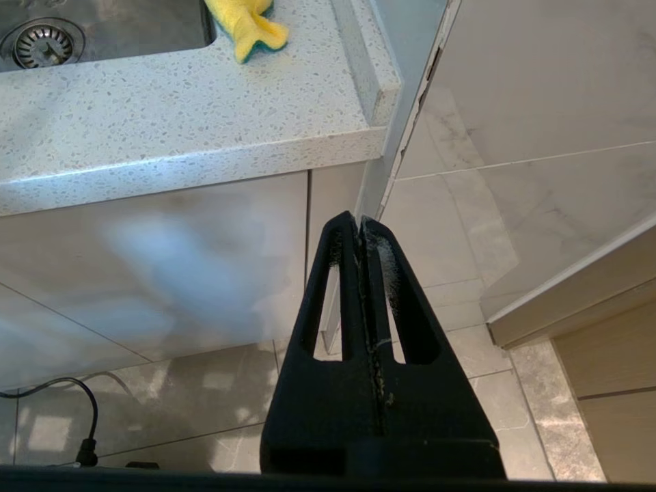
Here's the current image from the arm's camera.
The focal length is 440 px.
**How far is the drain near (x=42, y=46) from me, looking through this camera?
[A] 2357mm [B] 847mm [C] 1413mm [D] 508mm**
D

**Now determine: the surface at (x=296, y=37) or the surface at (x=621, y=381), which is farther from the camera?
[A] the surface at (x=296, y=37) [B] the surface at (x=621, y=381)**
B

**what is distance of the surface at (x=82, y=261) to the camera
[A] 770mm [B] 465mm**
B

**Tell me how far it is between the drain near (x=42, y=46) and the surface at (x=84, y=238).
[A] 412mm [B] 165mm [C] 261mm**
C

**Estimate the distance that separates the surface at (x=82, y=261) and the surface at (x=439, y=131).
[A] 382mm [B] 740mm**
A

**Which is farther from the spot the photo was taken from, the surface at (x=43, y=337) or the surface at (x=39, y=454)?
[A] the surface at (x=43, y=337) [B] the surface at (x=39, y=454)**
B

**Not the pixel distance, the real one: how far is the surface at (x=43, y=337) from the surface at (x=296, y=37)?
[A] 611mm [B] 309mm**
A

